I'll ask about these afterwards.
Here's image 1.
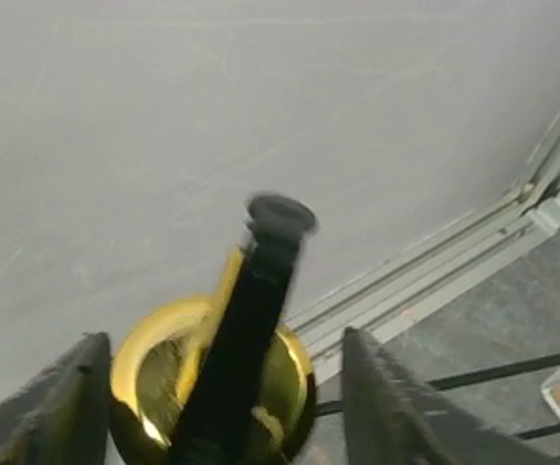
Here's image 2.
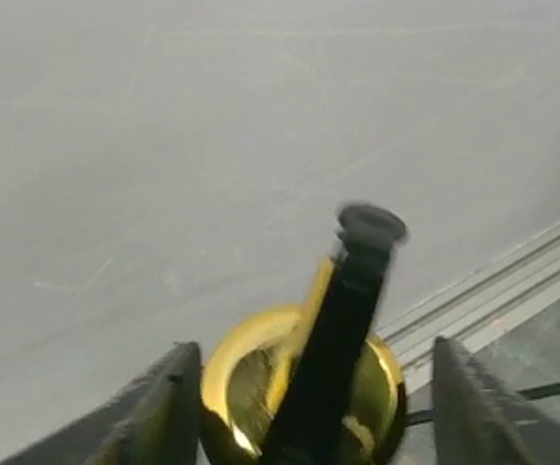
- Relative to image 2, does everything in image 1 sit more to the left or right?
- left
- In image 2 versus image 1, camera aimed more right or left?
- left
